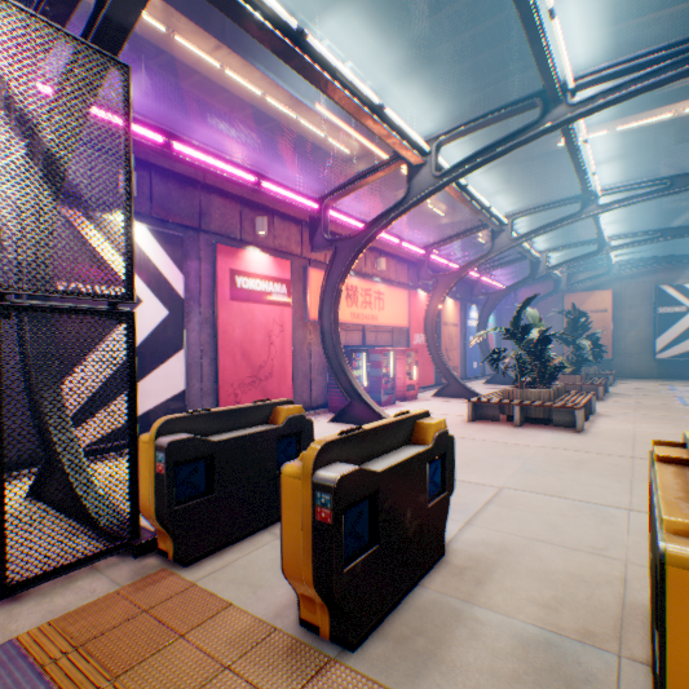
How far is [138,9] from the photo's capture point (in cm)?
428

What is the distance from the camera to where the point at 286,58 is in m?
6.27

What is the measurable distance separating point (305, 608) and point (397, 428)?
1587 millimetres

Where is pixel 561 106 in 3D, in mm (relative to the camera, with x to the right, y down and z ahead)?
(4200, -4617, 8383)

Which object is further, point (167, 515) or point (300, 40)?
point (300, 40)

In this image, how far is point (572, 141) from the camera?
32.7 ft

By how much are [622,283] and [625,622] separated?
29174mm

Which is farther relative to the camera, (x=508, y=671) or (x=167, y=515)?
(x=167, y=515)

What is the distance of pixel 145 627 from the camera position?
2912mm

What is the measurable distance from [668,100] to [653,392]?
12.7 meters

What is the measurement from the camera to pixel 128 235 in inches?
161

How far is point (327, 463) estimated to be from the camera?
2.85 m

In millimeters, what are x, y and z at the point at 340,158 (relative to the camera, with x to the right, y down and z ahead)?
(-316, -11508, 25998)

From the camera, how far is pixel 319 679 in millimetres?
2474

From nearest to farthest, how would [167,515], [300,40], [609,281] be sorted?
[167,515]
[300,40]
[609,281]

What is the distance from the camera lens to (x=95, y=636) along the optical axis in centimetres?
281

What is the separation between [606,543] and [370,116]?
7592mm

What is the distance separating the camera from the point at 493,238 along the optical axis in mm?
16039

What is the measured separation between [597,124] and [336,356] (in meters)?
18.4

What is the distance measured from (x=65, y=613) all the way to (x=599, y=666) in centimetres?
380

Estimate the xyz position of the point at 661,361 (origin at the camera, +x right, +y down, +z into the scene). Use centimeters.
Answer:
(1914, 106, 2597)

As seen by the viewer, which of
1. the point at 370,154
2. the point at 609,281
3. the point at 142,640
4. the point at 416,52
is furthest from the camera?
the point at 609,281
